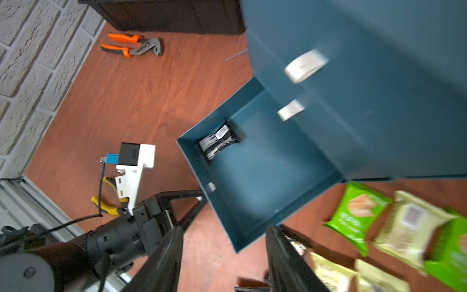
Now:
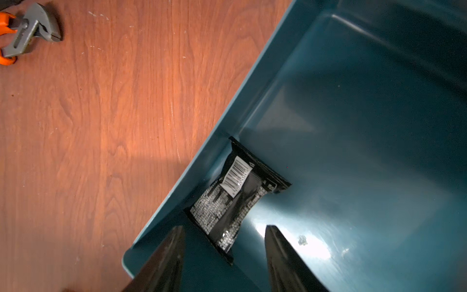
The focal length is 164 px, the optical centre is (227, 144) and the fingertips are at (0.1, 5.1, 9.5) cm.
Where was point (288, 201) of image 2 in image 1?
[240, 148]
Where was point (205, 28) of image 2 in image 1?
[228, 75]
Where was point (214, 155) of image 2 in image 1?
[216, 124]
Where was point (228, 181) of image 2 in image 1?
[218, 133]
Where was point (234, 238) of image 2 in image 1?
[214, 154]
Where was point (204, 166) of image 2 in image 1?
[211, 127]
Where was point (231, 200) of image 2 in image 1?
[217, 140]
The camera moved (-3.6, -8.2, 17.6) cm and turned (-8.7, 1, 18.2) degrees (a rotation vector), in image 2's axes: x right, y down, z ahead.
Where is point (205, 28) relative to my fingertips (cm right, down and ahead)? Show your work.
Match in image 1: (228, 75)
Lens distortion: small, but non-square pixels can throw off triangulation
Estimated depth ≈ 15.4 cm
Right of the camera ≈ -2.1 cm
Down from the camera ≈ -10.2 cm
Offset = (right, down, depth) - fingertips = (-2.1, -10.2, 15.4) - (0.1, 5.1, 9.5) = (-2.2, -15.3, 5.9) cm
Is that point where the fingertips would close? no
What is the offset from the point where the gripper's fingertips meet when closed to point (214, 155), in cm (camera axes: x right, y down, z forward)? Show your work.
Match in image 1: (216, 124)
Lens distortion: small
Without the rotation = (216, 124) rotated by (8.7, -1, -18.2) degrees = (203, 104)
Parallax in y = 104 - 155 = -51 px
Pixels from centre = 104 - 144 = -40 px
Depth = (focal length × move down - pixels from centre × move ahead) / parallax = (164 × (-8.2) - (-40) × 17.6) / (-51) = (-1344.8 - (-704)) / (-51) = -640.8 / (-51) = 12.6 cm
Right of the camera = (x - centre x) × depth / focal length = (214 - 227) × 12.6 / 164 = -1.0 cm
Down from the camera = (y - centre y) × depth / focal length = (155 - 144) × 12.6 / 164 = 0.8 cm
Offset = (right, down, depth) - fingertips = (-1.0, 0.8, 12.6) - (0.1, 5.1, 9.5) = (-1.1, -4.3, 3.1) cm
Is that point where the fingertips would close? no
